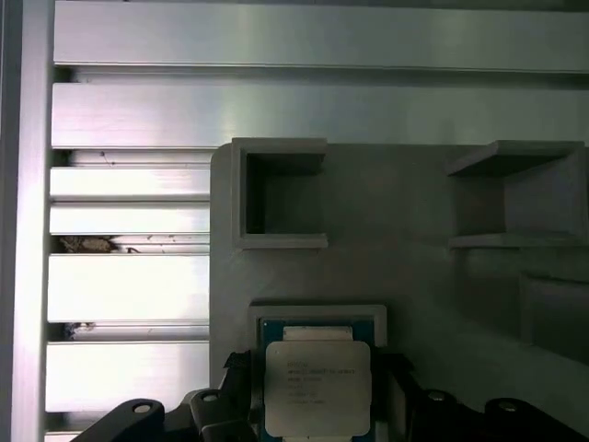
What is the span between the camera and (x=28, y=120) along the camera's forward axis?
167mm

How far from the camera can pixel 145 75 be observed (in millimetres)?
171

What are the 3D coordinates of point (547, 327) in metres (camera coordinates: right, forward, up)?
(0.107, 0.153, -0.043)

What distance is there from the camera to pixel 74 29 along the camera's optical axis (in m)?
0.169

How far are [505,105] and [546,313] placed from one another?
0.098 m

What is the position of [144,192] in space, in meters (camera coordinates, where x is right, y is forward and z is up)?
(-0.069, 0.168, 0.015)

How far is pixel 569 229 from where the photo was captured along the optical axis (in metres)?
0.130

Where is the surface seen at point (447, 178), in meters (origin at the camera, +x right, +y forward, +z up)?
(0.070, 0.166, 0.022)

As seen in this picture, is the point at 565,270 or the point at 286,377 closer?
the point at 286,377

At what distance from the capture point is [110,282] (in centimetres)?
16.5

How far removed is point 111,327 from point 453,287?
6.20 inches

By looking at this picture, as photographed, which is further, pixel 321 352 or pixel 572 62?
pixel 572 62

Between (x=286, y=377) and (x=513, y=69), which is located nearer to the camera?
(x=286, y=377)

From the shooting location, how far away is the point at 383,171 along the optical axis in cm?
16.6

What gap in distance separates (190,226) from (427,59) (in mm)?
139

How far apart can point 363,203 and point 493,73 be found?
0.094 metres

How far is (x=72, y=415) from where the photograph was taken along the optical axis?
0.540 feet

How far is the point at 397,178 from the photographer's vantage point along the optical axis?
0.544ft

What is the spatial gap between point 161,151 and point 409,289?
13.0cm

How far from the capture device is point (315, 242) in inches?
4.91

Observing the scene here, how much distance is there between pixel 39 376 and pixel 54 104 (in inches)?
4.90
